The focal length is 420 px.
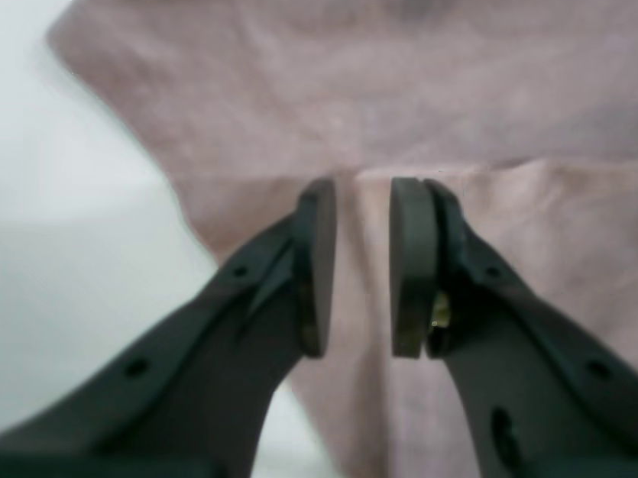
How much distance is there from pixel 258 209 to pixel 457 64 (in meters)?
0.091

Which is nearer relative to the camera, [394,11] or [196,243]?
[394,11]

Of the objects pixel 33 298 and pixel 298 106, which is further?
pixel 33 298

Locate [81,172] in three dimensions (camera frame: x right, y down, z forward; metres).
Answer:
(-0.104, -0.029, 0.198)

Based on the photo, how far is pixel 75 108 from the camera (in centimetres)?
19.0

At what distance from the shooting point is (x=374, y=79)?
5.62 inches

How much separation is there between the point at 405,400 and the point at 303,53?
0.140 m

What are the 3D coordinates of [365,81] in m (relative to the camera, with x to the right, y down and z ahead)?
(0.017, -0.056, 0.144)

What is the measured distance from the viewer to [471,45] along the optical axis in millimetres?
129

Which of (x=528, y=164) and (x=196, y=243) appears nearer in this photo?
(x=528, y=164)

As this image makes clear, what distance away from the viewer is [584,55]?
11.6 cm

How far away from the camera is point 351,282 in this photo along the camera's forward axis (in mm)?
164

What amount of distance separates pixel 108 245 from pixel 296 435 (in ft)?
0.399

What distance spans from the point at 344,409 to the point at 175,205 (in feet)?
0.370

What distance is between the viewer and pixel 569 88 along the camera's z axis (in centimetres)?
12.0

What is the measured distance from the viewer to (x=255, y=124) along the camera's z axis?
16.2 cm

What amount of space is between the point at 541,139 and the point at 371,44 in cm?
6.5

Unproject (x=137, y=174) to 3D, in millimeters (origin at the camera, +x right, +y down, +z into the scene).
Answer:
(-76, -28, 186)

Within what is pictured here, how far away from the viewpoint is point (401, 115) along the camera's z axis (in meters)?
0.142

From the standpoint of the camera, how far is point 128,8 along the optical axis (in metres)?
0.168

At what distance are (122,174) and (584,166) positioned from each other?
181mm
